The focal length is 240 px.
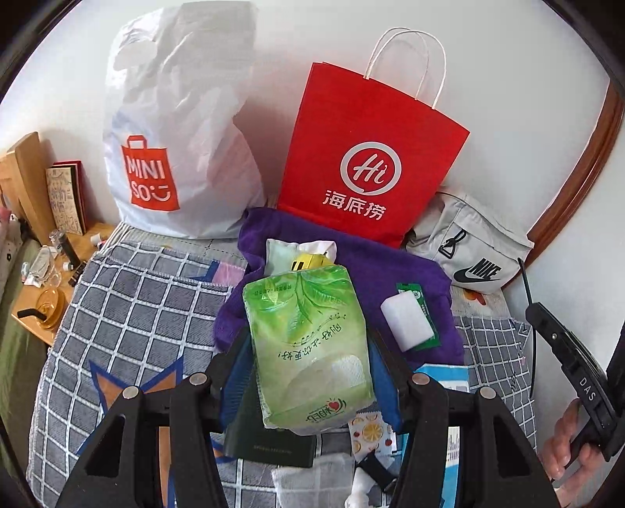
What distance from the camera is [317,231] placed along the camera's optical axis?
1.241ft

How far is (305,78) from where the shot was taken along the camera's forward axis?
11.35 inches

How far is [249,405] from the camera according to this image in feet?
0.595

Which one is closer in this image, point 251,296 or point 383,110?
point 251,296

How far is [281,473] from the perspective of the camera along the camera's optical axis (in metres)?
0.188

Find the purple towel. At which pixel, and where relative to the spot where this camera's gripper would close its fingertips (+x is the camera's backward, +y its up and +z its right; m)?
(391, 266), offset (-0.277, 0.044, 0.146)

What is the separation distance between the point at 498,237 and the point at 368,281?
29.9 centimetres

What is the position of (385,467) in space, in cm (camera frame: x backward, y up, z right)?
(-20.9, -23.9, 9.3)

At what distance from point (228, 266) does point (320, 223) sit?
16.1 cm

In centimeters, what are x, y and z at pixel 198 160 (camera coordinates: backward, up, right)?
(-20.9, 11.4, -11.4)

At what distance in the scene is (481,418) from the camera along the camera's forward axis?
50 mm

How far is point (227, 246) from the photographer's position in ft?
1.147

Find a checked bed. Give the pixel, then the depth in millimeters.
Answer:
(129, 313), 243 millimeters

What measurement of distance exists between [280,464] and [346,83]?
1.278ft

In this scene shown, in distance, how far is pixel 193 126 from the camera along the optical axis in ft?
0.604

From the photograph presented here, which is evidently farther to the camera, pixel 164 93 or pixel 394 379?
pixel 164 93

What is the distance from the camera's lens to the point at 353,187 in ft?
1.069

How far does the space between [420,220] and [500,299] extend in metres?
0.371

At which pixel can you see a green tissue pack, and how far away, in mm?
(309,352), 104 mm

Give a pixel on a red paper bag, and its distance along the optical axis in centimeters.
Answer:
(367, 156), 28.5 centimeters

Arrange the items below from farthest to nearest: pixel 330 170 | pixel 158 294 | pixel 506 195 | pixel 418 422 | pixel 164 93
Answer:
pixel 506 195, pixel 330 170, pixel 158 294, pixel 164 93, pixel 418 422
